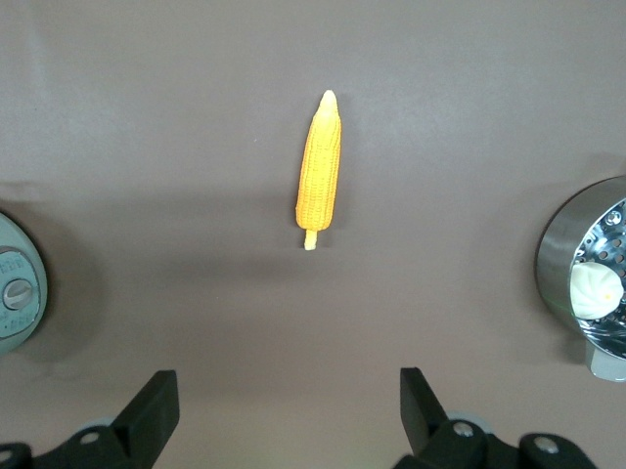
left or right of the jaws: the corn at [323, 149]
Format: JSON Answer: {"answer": "right"}
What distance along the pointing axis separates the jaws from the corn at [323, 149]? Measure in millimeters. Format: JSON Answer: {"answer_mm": 327}
